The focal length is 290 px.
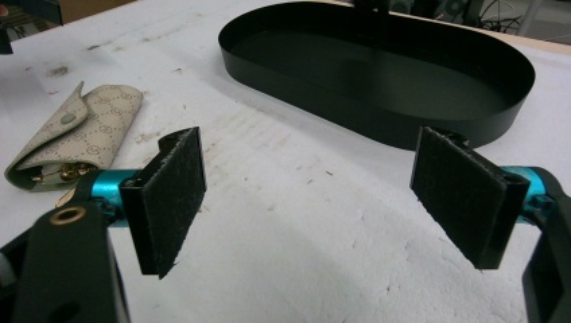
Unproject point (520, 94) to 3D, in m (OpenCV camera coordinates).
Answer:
(0.184, -0.052, 0.227)

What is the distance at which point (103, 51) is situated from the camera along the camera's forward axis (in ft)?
1.272

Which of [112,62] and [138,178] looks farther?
[112,62]

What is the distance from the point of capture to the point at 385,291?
0.461 feet

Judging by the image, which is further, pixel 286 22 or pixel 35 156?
pixel 286 22

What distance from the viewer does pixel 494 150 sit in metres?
0.202

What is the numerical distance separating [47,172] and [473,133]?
29.3 cm

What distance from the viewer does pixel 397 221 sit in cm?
16.6

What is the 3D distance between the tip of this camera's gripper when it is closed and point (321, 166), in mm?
92

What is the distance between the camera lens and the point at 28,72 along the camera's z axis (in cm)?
36.3

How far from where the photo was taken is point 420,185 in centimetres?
10.7

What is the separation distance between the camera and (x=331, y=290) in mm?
143

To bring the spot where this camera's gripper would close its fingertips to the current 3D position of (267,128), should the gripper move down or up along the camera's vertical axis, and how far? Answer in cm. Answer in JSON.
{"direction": "up", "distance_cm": 3.3}

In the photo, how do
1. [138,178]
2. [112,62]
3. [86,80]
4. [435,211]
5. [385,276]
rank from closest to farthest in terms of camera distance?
[138,178], [435,211], [385,276], [86,80], [112,62]

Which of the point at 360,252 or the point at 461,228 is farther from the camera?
the point at 360,252

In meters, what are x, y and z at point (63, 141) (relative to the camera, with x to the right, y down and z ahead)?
(-0.158, -0.014, 0.208)

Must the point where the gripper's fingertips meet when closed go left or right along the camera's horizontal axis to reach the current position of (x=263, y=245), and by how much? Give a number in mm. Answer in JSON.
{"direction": "left", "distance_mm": 21}

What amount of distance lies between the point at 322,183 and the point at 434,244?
7.2 centimetres

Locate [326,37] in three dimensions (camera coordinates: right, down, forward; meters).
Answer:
(0.050, -0.149, 0.350)

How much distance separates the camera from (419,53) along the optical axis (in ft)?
0.993

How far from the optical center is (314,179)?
195mm

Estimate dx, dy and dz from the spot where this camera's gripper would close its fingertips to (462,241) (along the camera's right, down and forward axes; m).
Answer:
(0.043, 0.017, -0.027)

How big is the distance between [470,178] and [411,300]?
83 mm

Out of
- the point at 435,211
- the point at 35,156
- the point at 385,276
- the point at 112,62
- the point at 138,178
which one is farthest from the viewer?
the point at 112,62

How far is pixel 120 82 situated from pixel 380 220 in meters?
0.305

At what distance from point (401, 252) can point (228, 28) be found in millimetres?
296
